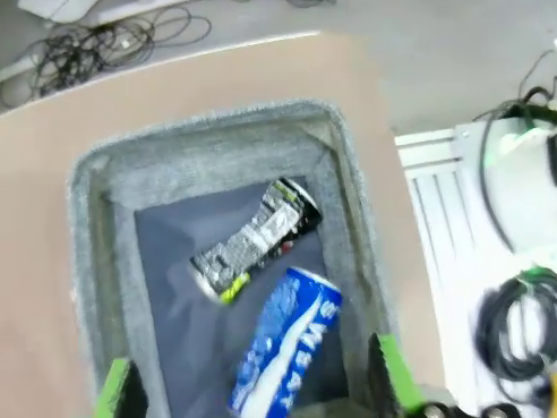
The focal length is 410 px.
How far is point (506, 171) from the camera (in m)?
0.42
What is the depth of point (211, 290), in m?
0.31
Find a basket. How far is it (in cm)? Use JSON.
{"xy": [211, 131], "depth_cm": 32.6}
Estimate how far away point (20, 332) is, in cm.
38.2
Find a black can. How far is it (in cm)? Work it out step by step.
Location: (248, 244)
Endpoints: (199, 288), (307, 191)
Span in the image = sqrt((307 - 199)^2 + (288 - 191)^2) = 145 px
Physical span ≈ 11.2 cm
Depth = focal length * physical span / span in the image = 410 * 11.2 / 145 = 31.7 cm
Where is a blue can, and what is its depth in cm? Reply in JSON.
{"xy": [286, 343], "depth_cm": 30.4}
